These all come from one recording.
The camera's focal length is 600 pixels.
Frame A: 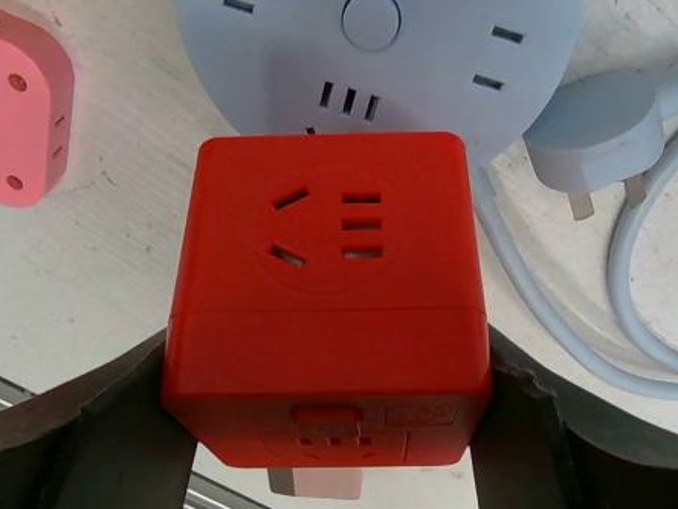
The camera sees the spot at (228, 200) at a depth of 12.3 centimeters.
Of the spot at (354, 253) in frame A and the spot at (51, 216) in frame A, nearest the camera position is the spot at (354, 253) in frame A.
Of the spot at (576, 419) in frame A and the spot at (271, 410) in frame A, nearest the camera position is the spot at (576, 419) in frame A.
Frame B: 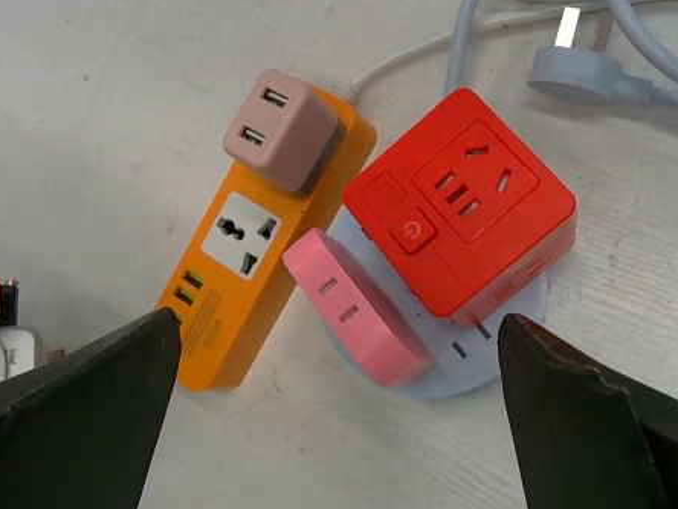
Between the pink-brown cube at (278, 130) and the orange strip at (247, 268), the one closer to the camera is the pink-brown cube.
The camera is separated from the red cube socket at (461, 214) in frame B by 19.7 centimeters.
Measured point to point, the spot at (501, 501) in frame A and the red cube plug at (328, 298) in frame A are 4.7 centimeters apart.
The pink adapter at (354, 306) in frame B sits 20.8 centimeters from the camera.
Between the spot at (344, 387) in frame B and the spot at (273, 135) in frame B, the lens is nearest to the spot at (273, 135) in frame B.
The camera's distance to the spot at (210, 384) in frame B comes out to 28.9 centimeters.
